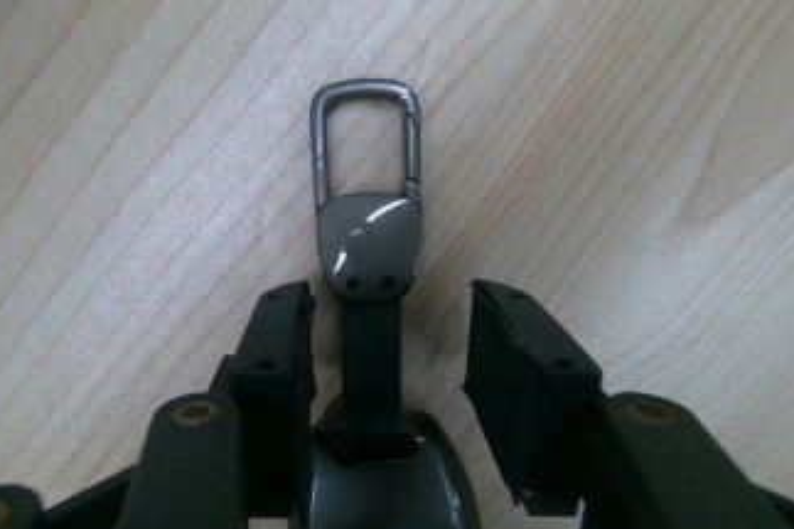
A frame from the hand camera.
Q1. Give me the width of the grey metal carabiner clip @ column 369, row 222, please. (Unit: millimetres)
A1. 20

Q2. Please tell me the depth of the grey metal carabiner clip @ column 369, row 222 as seen from the camera. (Unit: millimetres)
A2. 87

